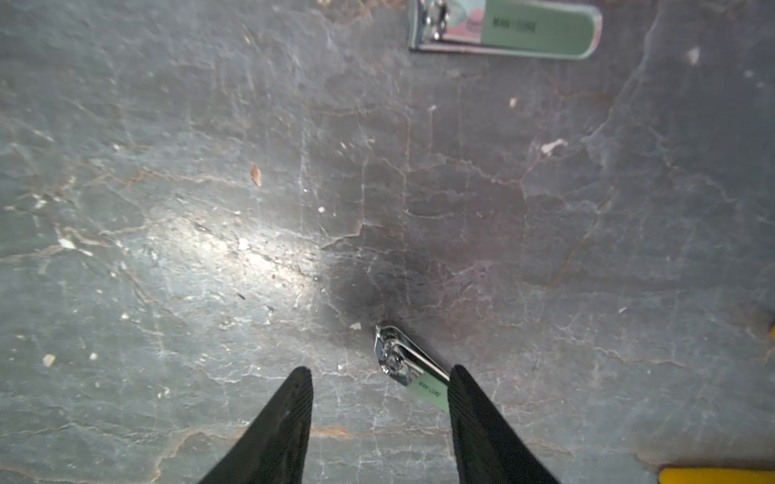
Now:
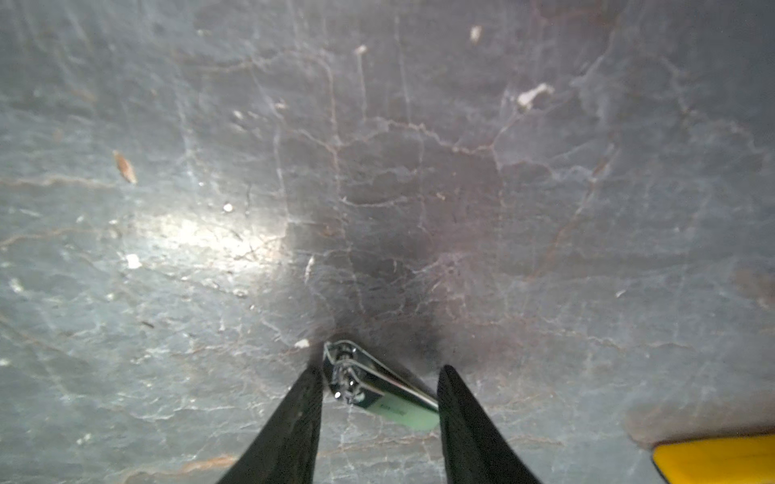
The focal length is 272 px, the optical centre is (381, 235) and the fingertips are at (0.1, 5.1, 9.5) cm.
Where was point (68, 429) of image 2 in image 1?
[154, 382]
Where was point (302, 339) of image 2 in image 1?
[356, 322]
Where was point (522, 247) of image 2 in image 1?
[540, 261]
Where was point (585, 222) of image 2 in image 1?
[591, 245]
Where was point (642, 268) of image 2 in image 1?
[640, 289]
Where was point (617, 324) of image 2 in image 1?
[621, 338]
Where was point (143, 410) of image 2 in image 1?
[217, 372]
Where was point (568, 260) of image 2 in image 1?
[577, 276]
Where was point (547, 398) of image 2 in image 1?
[559, 404]
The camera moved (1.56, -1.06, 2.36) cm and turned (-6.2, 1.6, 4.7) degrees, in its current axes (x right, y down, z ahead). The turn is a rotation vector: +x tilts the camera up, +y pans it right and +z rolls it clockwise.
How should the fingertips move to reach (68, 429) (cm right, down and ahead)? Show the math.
In image 1: (154, 382)
Lens distortion: small
Without the rotation = (154, 382) rotated by (6.2, -1.6, -4.7) degrees = (165, 366)
Disparity in x = 165 − 68 = 97 px
Pixels from centre = 165 − 381 = -216 px
Depth = (focal length × move right − pixels from centre × move ahead) ÷ disparity = (272 × 1.56 − (-216) × 2.36) ÷ 97 = (424.32 − (-509.76)) ÷ 97 = 934.08 ÷ 97 = 9.6 cm
Right of the camera ≈ -11.1 cm
Down from the camera ≈ 6.4 cm
From the fingertips = (right, down, depth) − fingertips = (-11.1, 6.4, 9.6) − (0.1, 5.1, 9.5) = (-11.2, 1.3, 0.1) cm
Between the fingers? no
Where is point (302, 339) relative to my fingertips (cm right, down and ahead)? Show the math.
In image 1: (356, 322)
Lens distortion: small
Without the rotation = (356, 322) rotated by (6.2, -1.6, -4.7) degrees = (355, 293)
Disparity in x = 355 − 302 = 53 px
Pixels from centre = 355 − 381 = -26 px
Depth = (focal length × move right − pixels from centre × move ahead) ÷ disparity = (272 × 1.56 − (-26) × 2.36) ÷ 53 = (424.32 − (-61.36)) ÷ 53 = 485.68 ÷ 53 = 9.2 cm
Right of the camera ≈ -2.7 cm
Down from the camera ≈ 3.2 cm
From the fingertips = (right, down, depth) − fingertips = (-2.7, 3.2, 9.2) − (0.1, 5.1, 9.5) = (-2.8, -1.9, -0.3) cm
Between the fingers? maybe
